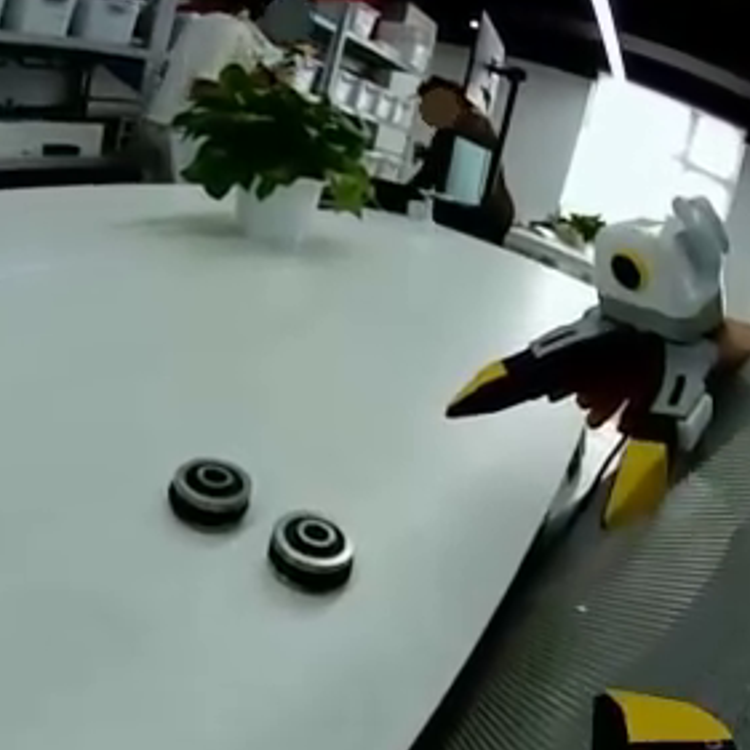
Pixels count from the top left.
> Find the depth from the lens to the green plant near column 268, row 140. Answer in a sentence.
I'd say 0.816 m.
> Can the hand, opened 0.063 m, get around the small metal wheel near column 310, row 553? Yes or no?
Yes.
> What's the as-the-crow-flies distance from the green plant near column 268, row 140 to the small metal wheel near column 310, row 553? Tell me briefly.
Looks like 0.774 m.
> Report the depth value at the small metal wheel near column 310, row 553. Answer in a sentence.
It's 0.268 m away.
